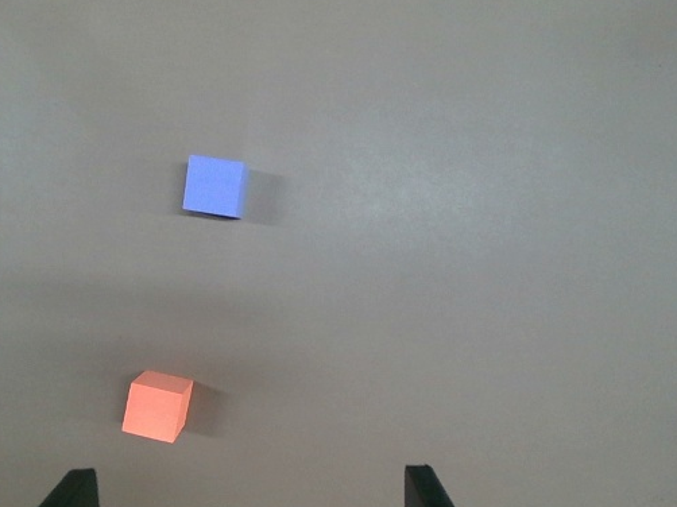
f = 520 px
Moving straight along its axis, the tool tip reaches the level of the blue block after 16.6 inches.
The blue block is positioned to the gripper's left.
The gripper's vertical error to the blue block, expressed in its own frame, is 4.7 inches up.
